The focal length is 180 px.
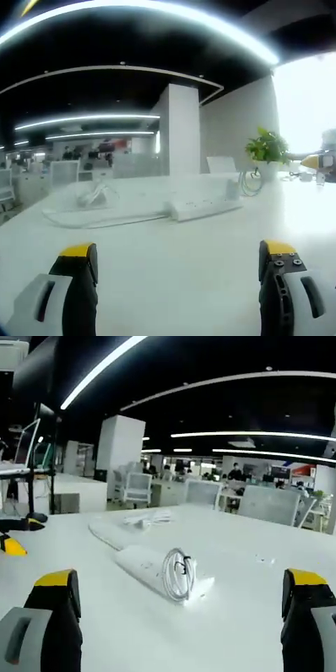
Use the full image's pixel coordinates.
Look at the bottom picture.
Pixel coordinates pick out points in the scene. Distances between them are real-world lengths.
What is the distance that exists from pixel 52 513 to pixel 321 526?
10.804 feet

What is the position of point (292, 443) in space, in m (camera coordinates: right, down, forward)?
(3.282, -1.611, 3.671)

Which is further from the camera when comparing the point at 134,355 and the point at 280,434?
the point at 280,434

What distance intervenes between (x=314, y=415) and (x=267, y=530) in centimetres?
358.2

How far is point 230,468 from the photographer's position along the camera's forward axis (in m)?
4.383

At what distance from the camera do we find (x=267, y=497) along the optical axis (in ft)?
3.669

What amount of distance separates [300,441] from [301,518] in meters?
3.390

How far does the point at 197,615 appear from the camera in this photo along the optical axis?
0.796ft

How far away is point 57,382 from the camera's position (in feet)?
8.808

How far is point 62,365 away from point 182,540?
3.739 meters

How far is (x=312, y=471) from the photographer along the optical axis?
3475 millimetres

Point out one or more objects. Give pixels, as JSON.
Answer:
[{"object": "coiled cable", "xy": [180, 574]}, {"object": "power strip", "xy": [159, 568]}]

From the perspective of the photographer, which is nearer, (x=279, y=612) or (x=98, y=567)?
(x=279, y=612)

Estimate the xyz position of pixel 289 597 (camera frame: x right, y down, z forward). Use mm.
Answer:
(68, 55, 73)

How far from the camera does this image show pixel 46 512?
1.726 m

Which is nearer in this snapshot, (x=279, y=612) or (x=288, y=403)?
(x=279, y=612)

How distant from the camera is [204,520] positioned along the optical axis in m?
0.883

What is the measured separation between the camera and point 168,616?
236 millimetres
